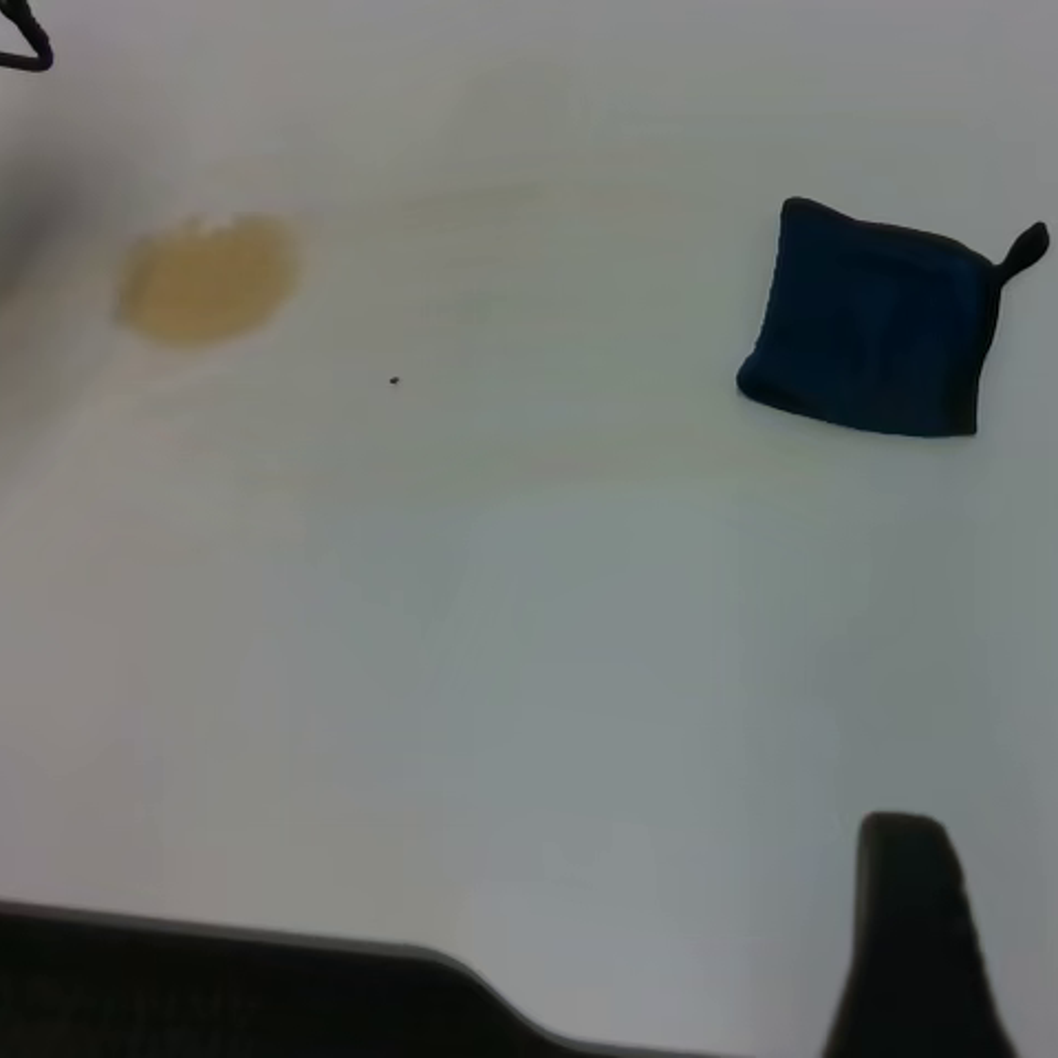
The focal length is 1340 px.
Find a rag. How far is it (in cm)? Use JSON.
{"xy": [876, 333], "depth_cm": 61.6}
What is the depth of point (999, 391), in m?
0.60
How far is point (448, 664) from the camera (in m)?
0.53
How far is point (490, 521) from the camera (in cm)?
56.5
